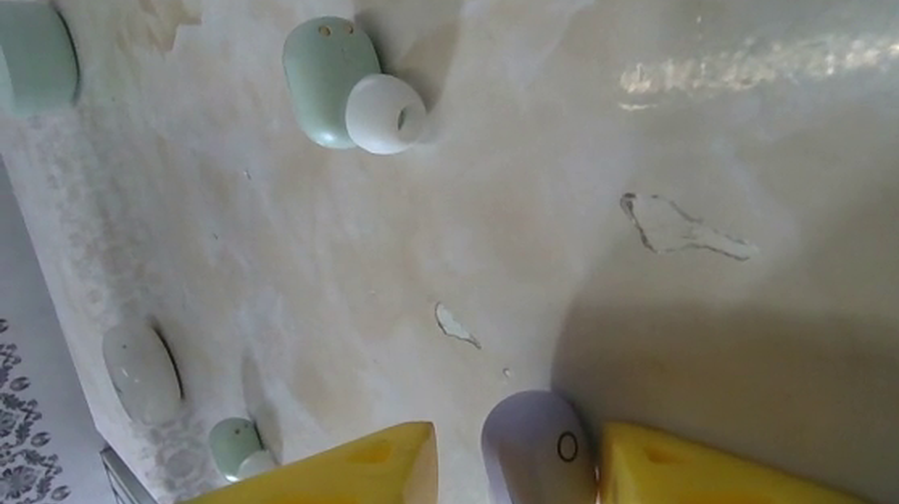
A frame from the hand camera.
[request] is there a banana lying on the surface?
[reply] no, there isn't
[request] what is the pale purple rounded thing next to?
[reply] it's next to the yellow gripper fingers, in the gap between them.
[request] How wide does the pale bud at 142,372 measure, in cm? A rough figure will do. Don't use digits.
[reply] three centimetres
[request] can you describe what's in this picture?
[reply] a gripper with yellow fingers is over a worn, pale marbled surface with small pale green earbuds and a few other smooth, rounded items on it.
[request] Need to know how long the pale bud at 142,372 is before moving on. Measure in cm. A rough figure will do. Don't use digits.
[reply] five centimetres
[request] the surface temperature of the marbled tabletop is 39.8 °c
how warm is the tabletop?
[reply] 39.8 °c
